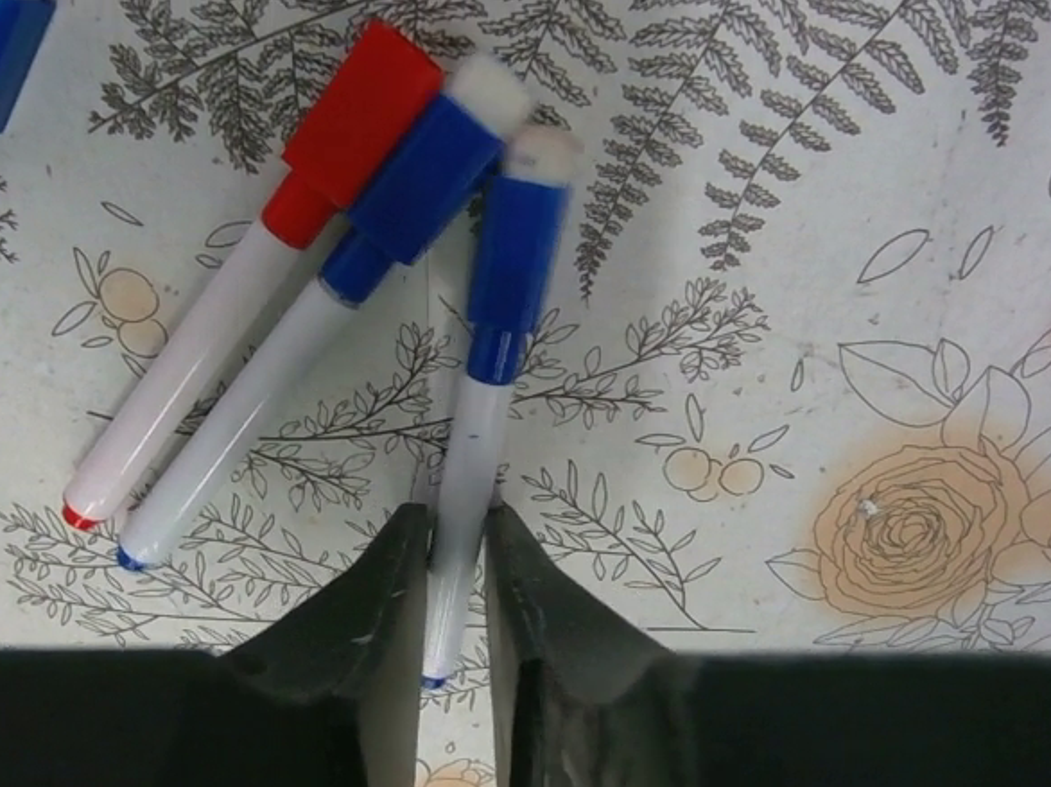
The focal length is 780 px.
Q1. Length of the red cap at (382, 88), in inches?
A1. around 1.4 in

Q2. In the real world, how wide is the red cap at (382, 88), in inches?
A2. Around 0.5 in, I'd say.

Q3. From the camera, how far is the red cap at (382, 88), in inches?
A3. About 4.2 in.

Q4. If I'm looking through this camera, how far away is the pen at (418, 190), in inches?
A4. The depth is 4.5 in.

